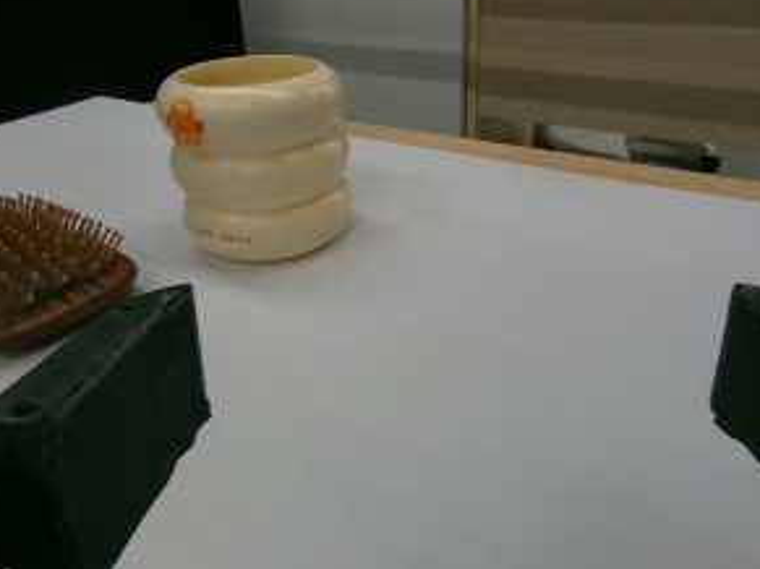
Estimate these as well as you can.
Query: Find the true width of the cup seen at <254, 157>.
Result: About 9.8 centimetres.
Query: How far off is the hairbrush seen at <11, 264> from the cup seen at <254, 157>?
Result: About 13.2 centimetres.
